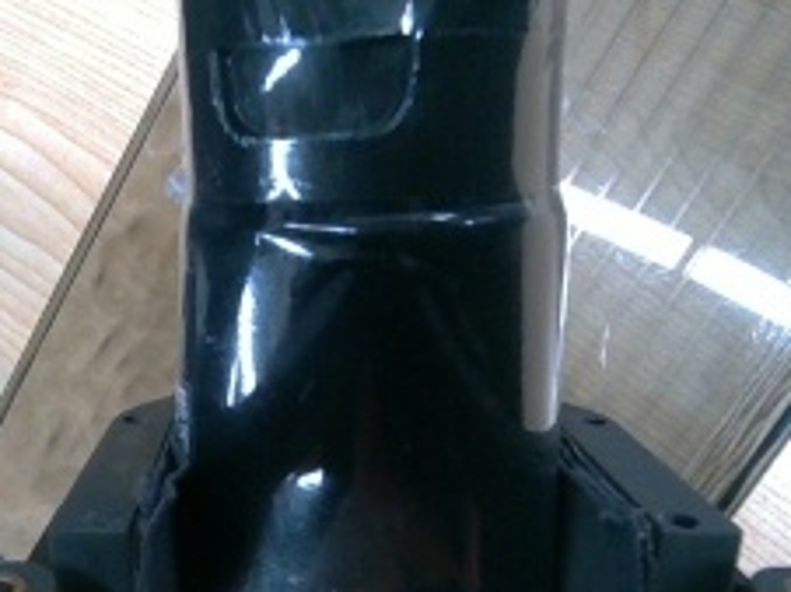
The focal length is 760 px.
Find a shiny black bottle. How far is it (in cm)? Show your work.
Pixel: (369, 397)
Edge pixels: (176, 413), (554, 413)
Span in pixels = 554 - 176 = 378 px
True span ≈ 4.1 cm
Depth = focal length × true span / span in pixels = 760 × 4.1 / 378 = 8.2 cm
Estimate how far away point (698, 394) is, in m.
0.204
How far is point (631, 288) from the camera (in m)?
0.211
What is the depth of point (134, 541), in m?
0.071
